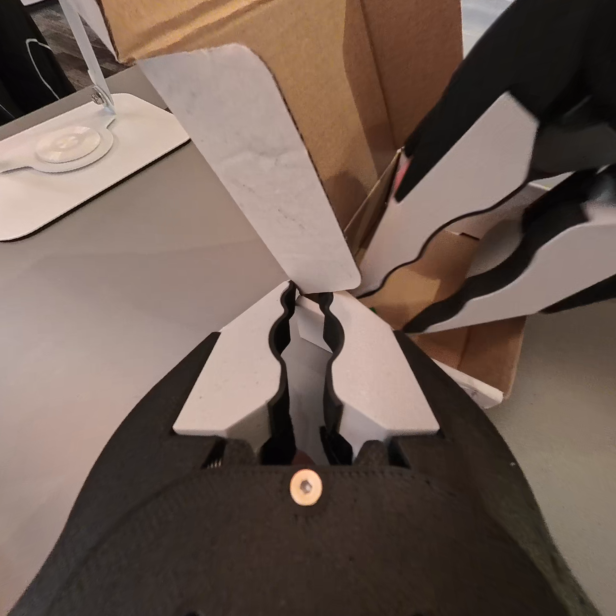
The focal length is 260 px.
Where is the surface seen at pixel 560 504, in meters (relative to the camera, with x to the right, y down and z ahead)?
(0.133, 0.104, 0.136)

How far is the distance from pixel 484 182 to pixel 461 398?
0.231 feet

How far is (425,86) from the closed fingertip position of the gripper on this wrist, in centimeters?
13.7

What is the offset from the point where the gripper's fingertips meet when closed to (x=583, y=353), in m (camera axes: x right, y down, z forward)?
(0.186, 0.046, 0.023)

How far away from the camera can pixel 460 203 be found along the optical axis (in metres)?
0.093

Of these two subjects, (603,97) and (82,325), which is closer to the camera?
(603,97)

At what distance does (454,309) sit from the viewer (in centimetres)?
12.5

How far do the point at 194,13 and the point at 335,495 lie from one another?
14.1cm

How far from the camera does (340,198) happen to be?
15.7 cm

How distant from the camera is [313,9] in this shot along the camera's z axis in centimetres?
11.8

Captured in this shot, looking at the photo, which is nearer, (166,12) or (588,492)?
(166,12)

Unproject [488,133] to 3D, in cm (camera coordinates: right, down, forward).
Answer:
(5.5, -5.3, 7.8)

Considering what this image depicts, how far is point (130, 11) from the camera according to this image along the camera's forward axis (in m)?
0.070

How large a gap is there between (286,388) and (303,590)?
43 millimetres

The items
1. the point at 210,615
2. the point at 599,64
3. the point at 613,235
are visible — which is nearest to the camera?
the point at 210,615

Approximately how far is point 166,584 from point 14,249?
309 millimetres

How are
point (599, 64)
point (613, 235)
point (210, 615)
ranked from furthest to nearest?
point (613, 235) > point (599, 64) > point (210, 615)

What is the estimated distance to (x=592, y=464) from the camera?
0.475 feet

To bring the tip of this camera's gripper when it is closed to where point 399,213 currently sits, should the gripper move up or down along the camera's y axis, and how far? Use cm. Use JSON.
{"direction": "up", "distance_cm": 2.2}

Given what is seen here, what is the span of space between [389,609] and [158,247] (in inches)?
9.91

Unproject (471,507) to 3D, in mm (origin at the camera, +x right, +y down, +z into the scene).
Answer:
(30, 36, 47)

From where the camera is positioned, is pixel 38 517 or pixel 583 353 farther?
pixel 583 353

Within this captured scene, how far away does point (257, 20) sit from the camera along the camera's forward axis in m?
0.099

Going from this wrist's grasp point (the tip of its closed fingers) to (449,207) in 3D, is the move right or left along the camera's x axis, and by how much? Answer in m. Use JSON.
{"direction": "right", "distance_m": 0.052}

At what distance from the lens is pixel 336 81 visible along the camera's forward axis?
0.136m

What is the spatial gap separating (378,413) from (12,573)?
19.9 centimetres

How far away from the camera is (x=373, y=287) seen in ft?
0.433
